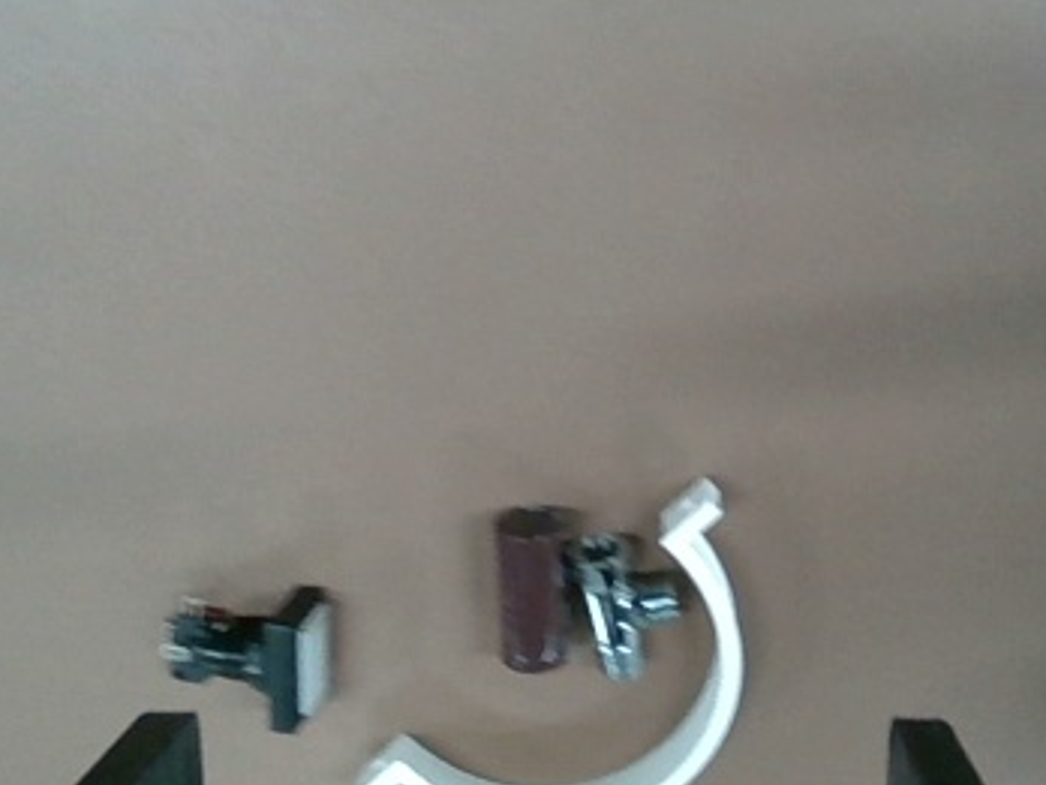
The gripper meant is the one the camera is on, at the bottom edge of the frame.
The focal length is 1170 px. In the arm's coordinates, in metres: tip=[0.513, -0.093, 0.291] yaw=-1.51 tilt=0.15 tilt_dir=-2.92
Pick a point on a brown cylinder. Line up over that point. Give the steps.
Brown cylinder: at (527, 591)
Spot straight below the gripper: (570, 318)
Error right in the image: about -0.019 m
Error up in the image: about -0.104 m
Image right, in the arm's axes = (cos(yaw), sin(yaw)) = (cos(-1.51), sin(-1.51)) = (0.061, -0.998)
Image up, in the arm's axes = (-sin(yaw), cos(yaw)) = (0.998, 0.061)
Move = error right * image right + error up * image up = -0.019 * (0.061, -0.998) + (-0.104) * (0.998, 0.061) = (-0.105, 0.013) m
Target = tip + move = (0.513, -0.093) + (-0.105, 0.013) = (0.408, -0.080) m
Length of the move = sqrt((-0.105)^2 + 0.013^2) = 0.106 m
Lined up to begin with (within 0.02 m)? 0.106 >= 0.02, so no
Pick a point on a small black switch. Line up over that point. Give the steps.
Small black switch: at (263, 654)
Spot straight below the gripper: (570, 318)
Error right in the image: about -0.125 m
Error up in the image: about -0.129 m
Image right, in the arm's axes = (cos(yaw), sin(yaw)) = (cos(-1.51), sin(-1.51)) = (0.061, -0.998)
Image up, in the arm's axes = (-sin(yaw), cos(yaw)) = (0.998, 0.061)
Move = error right * image right + error up * image up = -0.125 * (0.061, -0.998) + (-0.129) * (0.998, 0.061) = (-0.136, 0.117) m
Target = tip + move = (0.513, -0.093) + (-0.136, 0.117) = (0.377, 0.024) m
Length of the move = sqrt((-0.136)^2 + 0.117^2) = 0.179 m
Lined up to begin with (within 0.02 m)? 0.179 >= 0.02, so no
